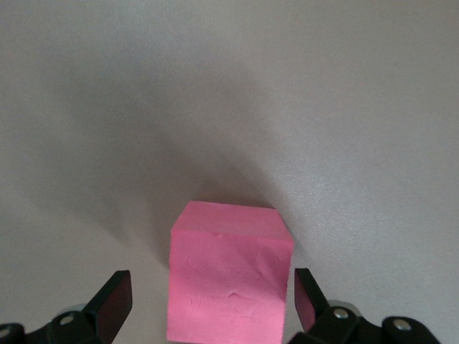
Sideways distance, fingertips to the reddish-pink block seen at x=230, y=287? -> Right: 1.0 centimetres
